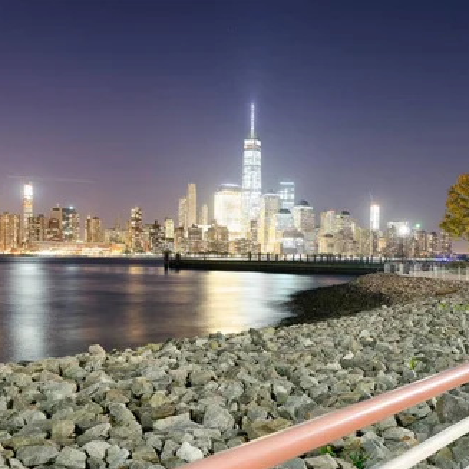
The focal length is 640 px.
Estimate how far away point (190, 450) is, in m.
6.383
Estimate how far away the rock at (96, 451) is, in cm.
643.4
